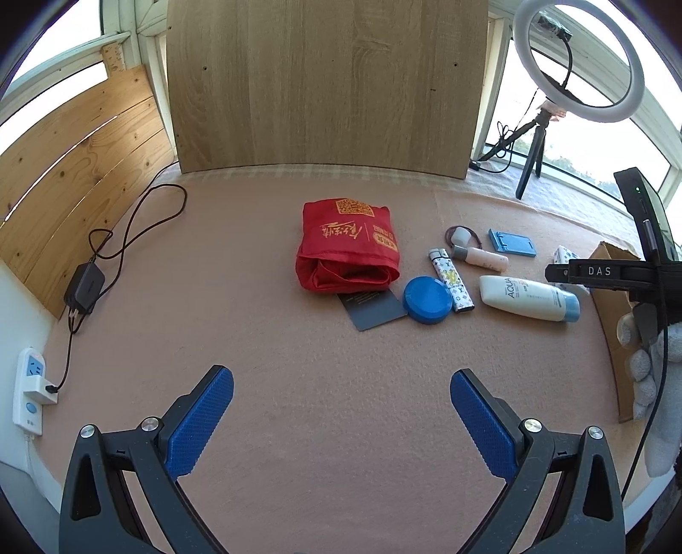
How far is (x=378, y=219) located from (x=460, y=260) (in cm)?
11.1

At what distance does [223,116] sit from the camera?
348mm

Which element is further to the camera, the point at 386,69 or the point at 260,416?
the point at 386,69

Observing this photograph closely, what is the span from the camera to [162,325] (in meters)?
0.233

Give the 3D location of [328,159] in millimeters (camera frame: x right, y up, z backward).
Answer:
(-23, 223, -407)

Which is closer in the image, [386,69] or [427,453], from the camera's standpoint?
[427,453]

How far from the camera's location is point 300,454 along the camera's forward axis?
17.3 cm

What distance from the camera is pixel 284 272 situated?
274mm

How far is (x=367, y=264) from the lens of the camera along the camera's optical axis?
239 millimetres

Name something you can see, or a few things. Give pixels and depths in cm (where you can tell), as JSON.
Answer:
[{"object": "red folded bag", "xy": [348, 247], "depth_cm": 23.9}, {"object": "wooden board", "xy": [328, 85], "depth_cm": 31.5}, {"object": "blue round tin", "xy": [427, 299], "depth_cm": 24.1}, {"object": "patterned lighter", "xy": [452, 280], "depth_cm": 25.8}, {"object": "tripod", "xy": [541, 119]}]

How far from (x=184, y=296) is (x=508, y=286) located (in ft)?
1.157

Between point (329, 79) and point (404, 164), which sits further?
point (404, 164)

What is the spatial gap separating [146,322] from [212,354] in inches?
4.04

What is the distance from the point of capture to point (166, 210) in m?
0.349

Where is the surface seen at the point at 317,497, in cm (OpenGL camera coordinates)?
(-1.9, -15.6, -15.3)

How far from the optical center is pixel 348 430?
7.28 inches

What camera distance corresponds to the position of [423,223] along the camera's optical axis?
324 mm

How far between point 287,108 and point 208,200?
197mm
